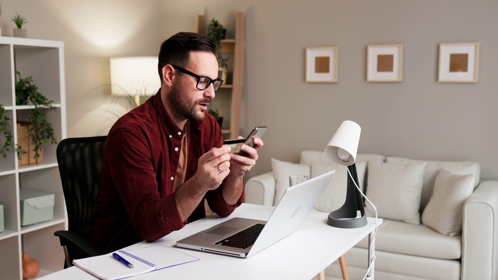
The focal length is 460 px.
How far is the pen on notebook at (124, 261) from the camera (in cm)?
127.4
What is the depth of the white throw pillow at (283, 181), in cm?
353.1
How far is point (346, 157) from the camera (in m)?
1.64
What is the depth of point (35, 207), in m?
2.85
